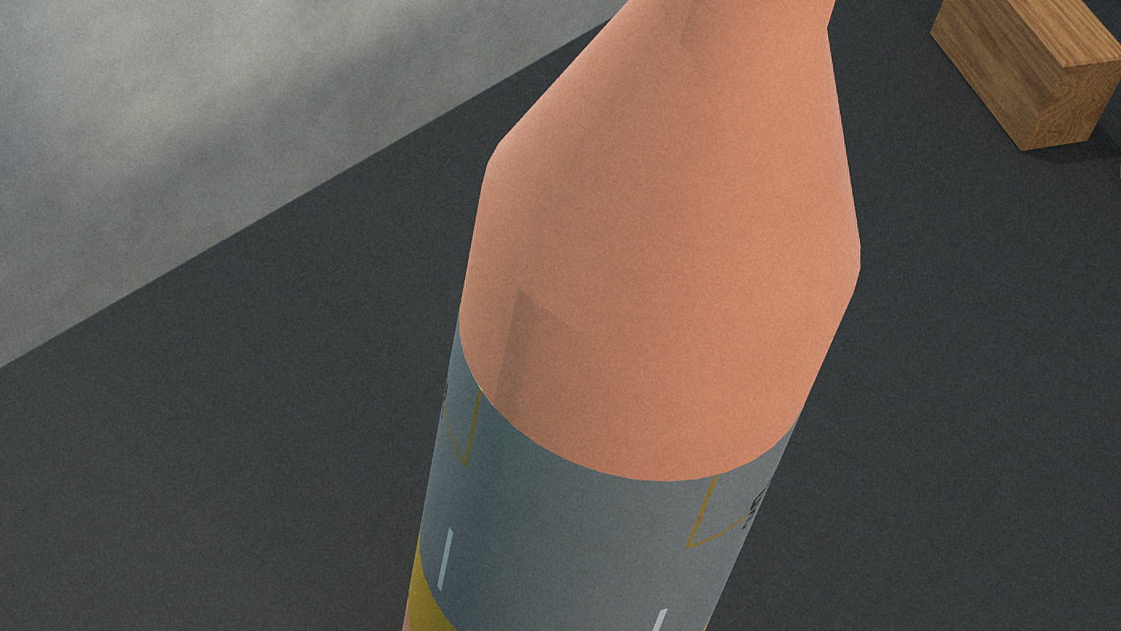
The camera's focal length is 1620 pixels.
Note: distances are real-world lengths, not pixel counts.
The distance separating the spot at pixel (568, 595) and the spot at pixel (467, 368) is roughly 5.7 centimetres.
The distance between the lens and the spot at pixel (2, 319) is 76.7 centimetres.
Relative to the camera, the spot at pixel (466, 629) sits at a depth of 37.9 centimetres.
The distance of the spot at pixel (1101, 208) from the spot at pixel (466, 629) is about 36.7 centimetres.
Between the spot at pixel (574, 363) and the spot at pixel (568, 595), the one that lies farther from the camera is the spot at pixel (568, 595).
